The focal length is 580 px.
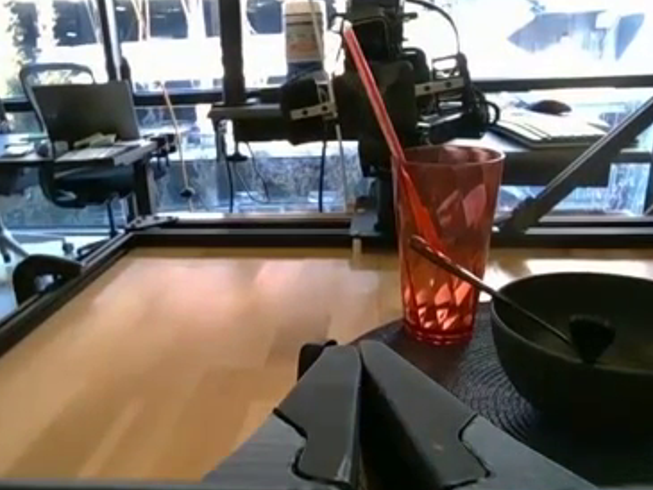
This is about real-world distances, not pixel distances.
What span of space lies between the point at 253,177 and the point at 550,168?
218.3cm

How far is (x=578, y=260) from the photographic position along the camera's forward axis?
0.697 meters

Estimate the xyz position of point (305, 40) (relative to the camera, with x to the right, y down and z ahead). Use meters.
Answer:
(-0.050, -0.447, 1.282)

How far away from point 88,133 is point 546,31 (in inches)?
84.71

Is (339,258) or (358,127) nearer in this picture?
(358,127)

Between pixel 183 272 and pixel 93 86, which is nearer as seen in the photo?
pixel 183 272

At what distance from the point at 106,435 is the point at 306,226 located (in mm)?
458

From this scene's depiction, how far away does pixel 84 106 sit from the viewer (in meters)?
1.966

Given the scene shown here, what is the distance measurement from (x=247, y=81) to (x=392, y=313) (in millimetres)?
690

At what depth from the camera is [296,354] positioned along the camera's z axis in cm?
49.7

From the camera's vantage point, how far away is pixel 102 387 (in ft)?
1.486

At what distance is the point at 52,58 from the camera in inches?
112.60

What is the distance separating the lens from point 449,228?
470 millimetres

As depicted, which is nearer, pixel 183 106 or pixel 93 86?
pixel 93 86

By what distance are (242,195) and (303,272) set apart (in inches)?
92.28

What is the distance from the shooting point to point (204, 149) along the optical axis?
9.390ft

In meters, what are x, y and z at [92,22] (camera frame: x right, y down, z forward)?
(-1.156, -1.095, 2.809)

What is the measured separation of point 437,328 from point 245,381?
0.551 ft

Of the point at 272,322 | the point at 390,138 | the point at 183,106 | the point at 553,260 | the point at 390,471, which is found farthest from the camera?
the point at 183,106

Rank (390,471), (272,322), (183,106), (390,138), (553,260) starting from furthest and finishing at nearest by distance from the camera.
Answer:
(183,106) → (553,260) → (272,322) → (390,138) → (390,471)

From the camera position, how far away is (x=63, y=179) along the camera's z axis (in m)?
2.217

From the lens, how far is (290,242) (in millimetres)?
777

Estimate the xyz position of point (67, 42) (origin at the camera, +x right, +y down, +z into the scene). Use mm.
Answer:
(-1297, -1012, 2837)
